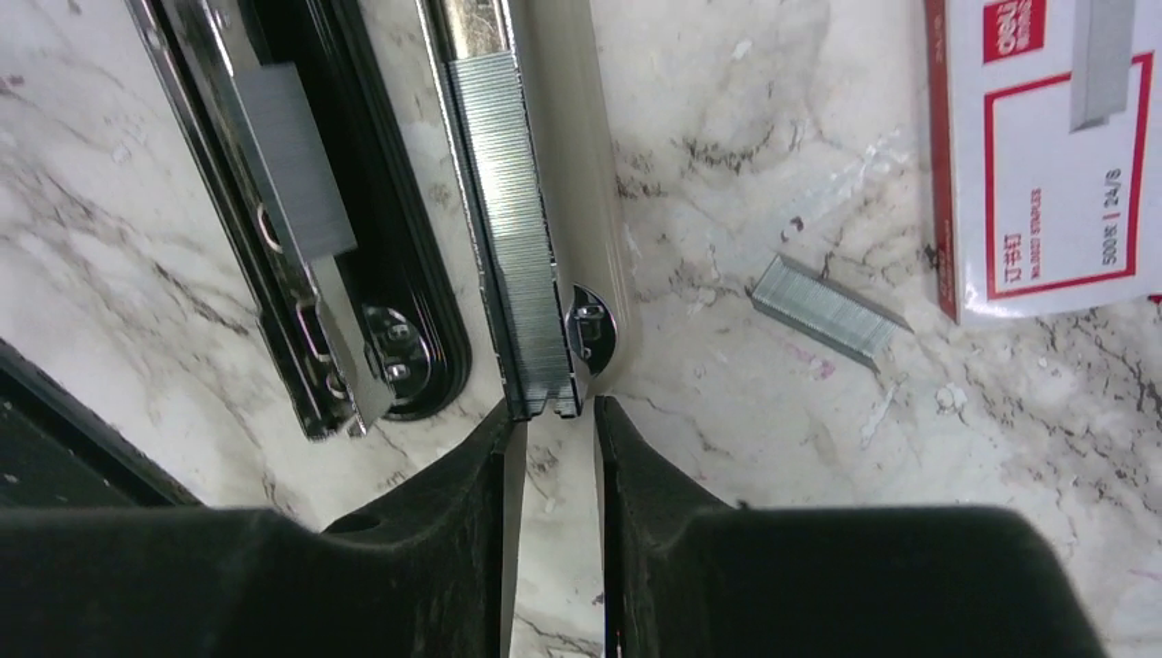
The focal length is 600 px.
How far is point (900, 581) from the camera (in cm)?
3.1
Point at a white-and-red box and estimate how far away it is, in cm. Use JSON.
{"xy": [1043, 67], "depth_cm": 10.7}
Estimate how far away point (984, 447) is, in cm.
15.3
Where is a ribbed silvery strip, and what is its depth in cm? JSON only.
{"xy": [485, 78], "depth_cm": 10.8}
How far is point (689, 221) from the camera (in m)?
0.139
